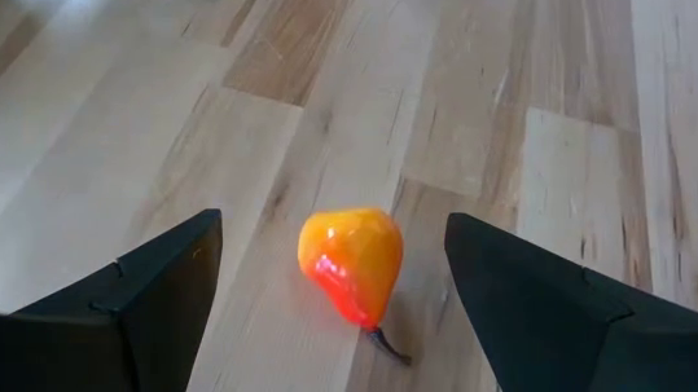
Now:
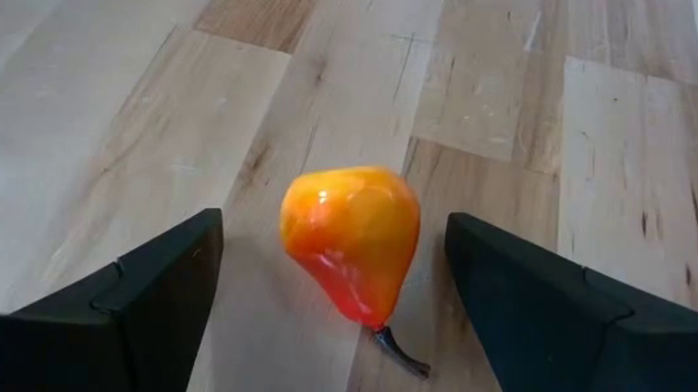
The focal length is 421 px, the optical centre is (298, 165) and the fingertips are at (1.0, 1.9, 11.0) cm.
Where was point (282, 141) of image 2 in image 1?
[298, 181]
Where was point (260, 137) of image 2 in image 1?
[280, 178]
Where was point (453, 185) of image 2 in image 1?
[433, 217]
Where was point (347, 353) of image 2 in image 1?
[349, 350]
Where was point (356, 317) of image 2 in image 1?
[355, 321]
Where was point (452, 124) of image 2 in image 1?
[433, 166]
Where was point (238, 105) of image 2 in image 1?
[261, 151]
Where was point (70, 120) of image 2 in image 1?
[128, 165]
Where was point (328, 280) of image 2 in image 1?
[334, 293]
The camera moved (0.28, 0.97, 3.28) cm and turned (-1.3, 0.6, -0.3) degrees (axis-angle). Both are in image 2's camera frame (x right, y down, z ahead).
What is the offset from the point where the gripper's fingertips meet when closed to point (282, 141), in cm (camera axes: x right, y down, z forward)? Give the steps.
In image 1: (298, 181)
Lens distortion: small
Without the rotation = (298, 181) rotated by (1.3, -0.6, 0.3) degrees = (294, 171)
Shift in y = 171 - 141 = 30 px
Pixels from centre = 171 - 165 = 6 px
Depth = (focal length * move down - pixels from centre * move ahead) / shift = (421 * 0.97 - 6 * 3.28) / 30 = (408.37 - 19.68) / 30 = 388.69 / 30 = 13.0 cm
Right of the camera = (x - centre x) * depth / focal length = (282 - 298) * 13.0 / 421 = -0.5 cm
Down from the camera = (y - centre y) * depth / focal length = (141 - 165) * 13.0 / 421 = -0.7 cm
Offset = (right, down, depth) - fingertips = (-0.5, -0.7, 13.0) - (1.0, 1.9, 11.0) = (-1.5, -2.6, 2.0) cm
Between the fingers? no
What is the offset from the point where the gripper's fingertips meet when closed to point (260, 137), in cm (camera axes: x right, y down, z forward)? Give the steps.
In image 1: (280, 178)
Lens distortion: small
Without the rotation = (280, 178) rotated by (1.3, -0.6, 0.3) degrees = (276, 168)
Shift in y = 168 - 137 = 31 px
Pixels from centre = 168 - 165 = 3 px
Depth = (focal length * move down - pixels from centre * move ahead) / shift = (421 * 0.97 - 3 * 3.28) / 31 = (408.37 - 9.84) / 31 = 398.53 / 31 = 12.9 cm
Right of the camera = (x - centre x) * depth / focal length = (260 - 298) * 12.9 / 421 = -1.2 cm
Down from the camera = (y - centre y) * depth / focal length = (137 - 165) * 12.9 / 421 = -0.9 cm
Offset = (right, down, depth) - fingertips = (-1.2, -0.9, 12.9) - (1.0, 1.9, 11.0) = (-2.2, -2.8, 1.9) cm
Between the fingers? no
